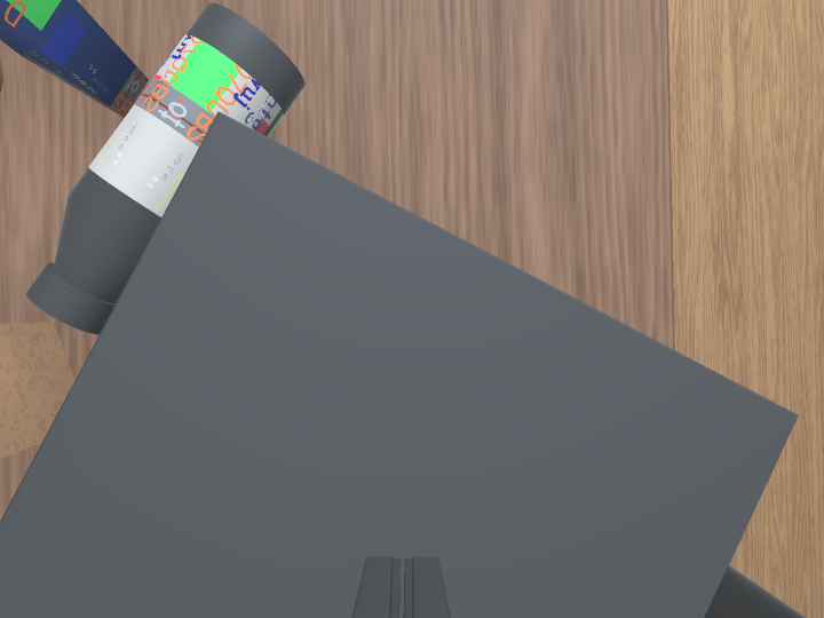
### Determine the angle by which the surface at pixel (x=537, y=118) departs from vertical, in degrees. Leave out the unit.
90

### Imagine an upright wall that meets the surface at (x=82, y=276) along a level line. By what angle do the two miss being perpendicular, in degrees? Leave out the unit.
23

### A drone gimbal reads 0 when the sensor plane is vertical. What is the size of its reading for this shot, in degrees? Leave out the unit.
85

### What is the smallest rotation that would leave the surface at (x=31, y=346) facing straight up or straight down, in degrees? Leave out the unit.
90

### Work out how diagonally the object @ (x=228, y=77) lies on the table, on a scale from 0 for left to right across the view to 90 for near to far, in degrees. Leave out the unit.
56

